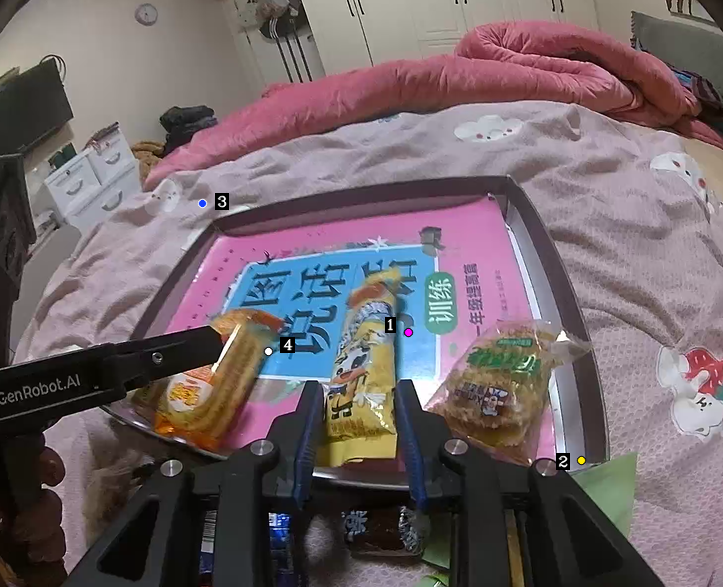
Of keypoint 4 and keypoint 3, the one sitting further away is keypoint 3.
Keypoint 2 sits 89 millimeters from the camera.
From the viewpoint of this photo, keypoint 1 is 175 millimeters away.
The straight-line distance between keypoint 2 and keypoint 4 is 185 millimeters.
